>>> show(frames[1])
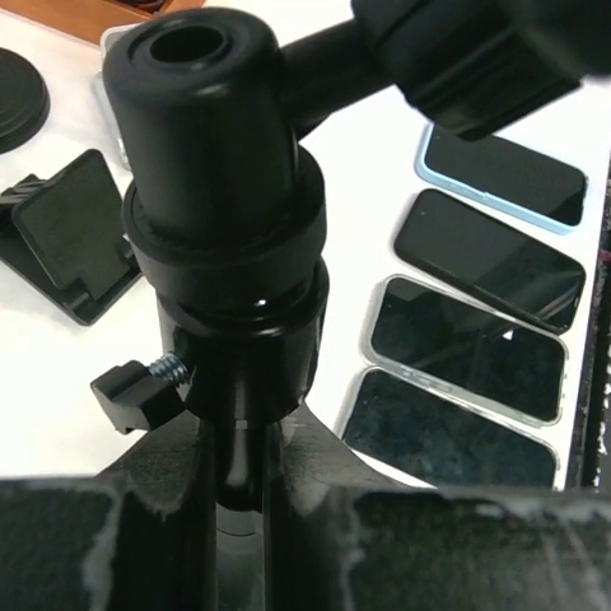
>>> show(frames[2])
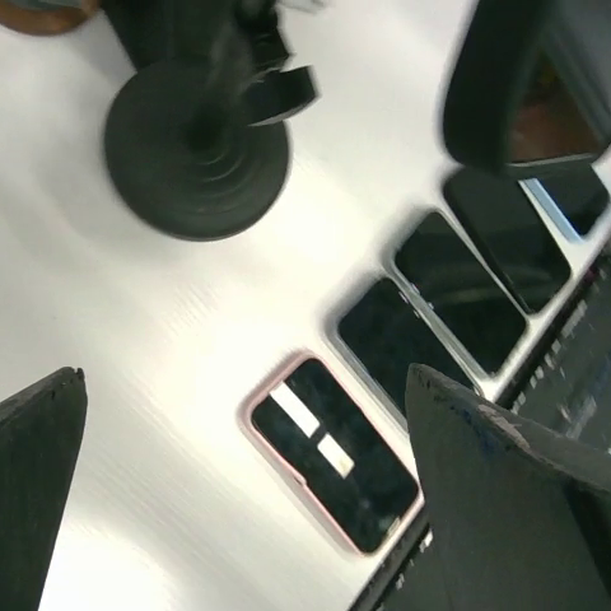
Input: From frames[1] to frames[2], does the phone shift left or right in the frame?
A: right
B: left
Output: B: left
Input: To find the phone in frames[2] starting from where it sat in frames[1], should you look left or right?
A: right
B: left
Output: B: left
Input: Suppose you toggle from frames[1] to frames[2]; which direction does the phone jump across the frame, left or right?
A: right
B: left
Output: B: left
